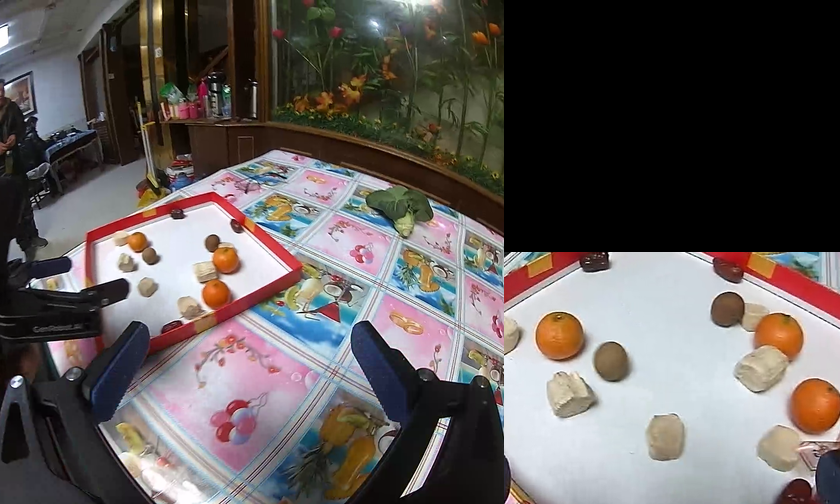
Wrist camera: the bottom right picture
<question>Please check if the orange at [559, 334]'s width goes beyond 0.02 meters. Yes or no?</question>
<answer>yes</answer>
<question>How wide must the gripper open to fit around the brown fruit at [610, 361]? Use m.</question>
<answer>0.022</answer>
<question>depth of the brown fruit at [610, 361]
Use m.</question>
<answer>0.220</answer>
